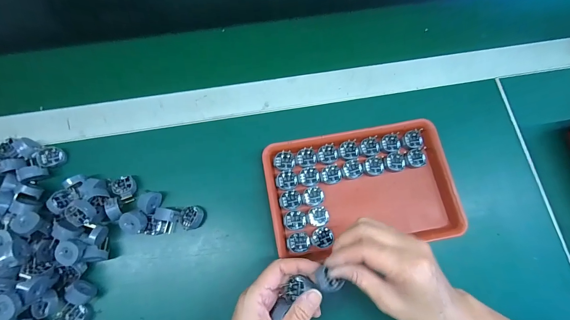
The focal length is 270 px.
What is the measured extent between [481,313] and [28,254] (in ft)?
1.536

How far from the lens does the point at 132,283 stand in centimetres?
33.5

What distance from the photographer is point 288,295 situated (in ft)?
0.947

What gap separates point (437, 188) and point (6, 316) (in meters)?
0.493

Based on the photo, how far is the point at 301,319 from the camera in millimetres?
252

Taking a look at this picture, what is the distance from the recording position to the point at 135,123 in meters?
0.384

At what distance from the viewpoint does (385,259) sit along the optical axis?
9.15 inches

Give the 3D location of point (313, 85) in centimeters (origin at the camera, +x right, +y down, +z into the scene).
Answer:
(4.3, -11.1, 40.3)

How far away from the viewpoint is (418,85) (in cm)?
41.3

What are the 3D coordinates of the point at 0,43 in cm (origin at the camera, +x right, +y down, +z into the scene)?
(-73.0, -29.9, 69.7)

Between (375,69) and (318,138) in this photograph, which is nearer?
(318,138)

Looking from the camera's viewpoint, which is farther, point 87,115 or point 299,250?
point 87,115

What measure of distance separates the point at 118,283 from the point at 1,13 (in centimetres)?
74.7

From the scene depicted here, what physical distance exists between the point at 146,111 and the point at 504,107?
1.718ft

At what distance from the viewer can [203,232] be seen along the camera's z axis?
0.347 m

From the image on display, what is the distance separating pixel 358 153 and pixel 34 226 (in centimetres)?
40.0

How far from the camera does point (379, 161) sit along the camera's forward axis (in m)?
0.367

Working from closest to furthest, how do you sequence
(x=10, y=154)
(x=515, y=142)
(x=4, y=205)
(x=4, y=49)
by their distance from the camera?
(x=4, y=205)
(x=10, y=154)
(x=515, y=142)
(x=4, y=49)

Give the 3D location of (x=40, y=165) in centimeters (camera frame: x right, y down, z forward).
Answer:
(-31.4, 0.7, 34.8)

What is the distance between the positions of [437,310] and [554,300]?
9.47 inches

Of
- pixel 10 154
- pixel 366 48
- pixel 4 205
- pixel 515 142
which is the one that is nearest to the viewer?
pixel 4 205

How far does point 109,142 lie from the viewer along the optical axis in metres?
0.407

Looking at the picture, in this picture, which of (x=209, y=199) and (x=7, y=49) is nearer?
(x=209, y=199)
